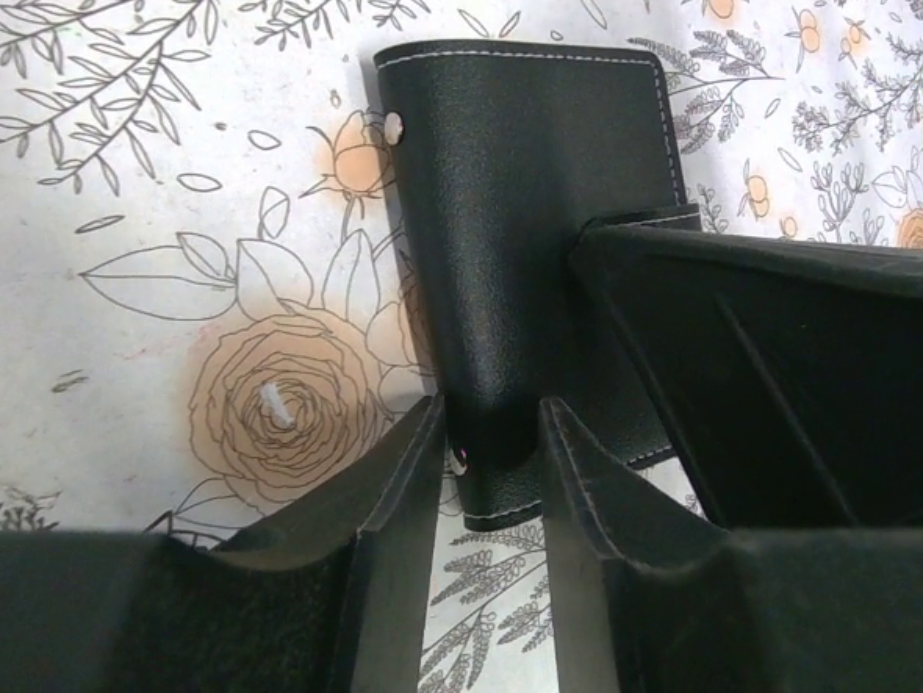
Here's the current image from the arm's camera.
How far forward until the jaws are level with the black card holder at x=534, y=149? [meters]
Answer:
0.047
